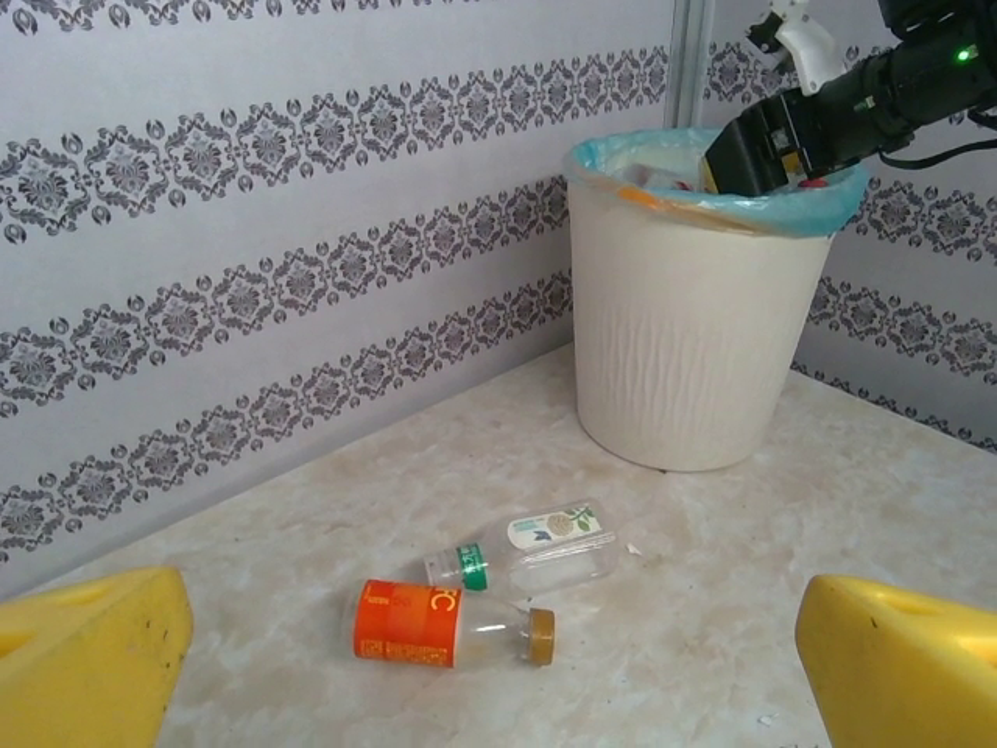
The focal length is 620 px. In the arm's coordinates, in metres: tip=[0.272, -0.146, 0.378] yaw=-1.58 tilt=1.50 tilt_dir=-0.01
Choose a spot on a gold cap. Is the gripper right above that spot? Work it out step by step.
Gold cap: at (542, 636)
Going straight down, the gripper lands: below the picture
Offset right in the picture ≈ 0.026 m
Offset up in the picture ≈ 0.232 m
Picture right, in the arm's axes = (cos(yaw), sin(yaw)) = (cos(-1.58), sin(-1.58)) = (-0.009, -1.000)
Picture up, in the arm's axes = (-sin(yaw), cos(yaw)) = (1.000, -0.009)
Move = offset right * picture right + offset up * picture up = 0.026 * (-0.009, -1.000) + 0.232 * (1.000, -0.009) = (0.232, -0.028) m
Goal = tip + move = (0.272, -0.146) + (0.232, -0.028) = (0.504, -0.174) m
Distance to move = sqrt(0.232^2 + (-0.028)^2) = 0.234 m
Lined up (within 0.02 m)? 0.234 >= 0.02, so no
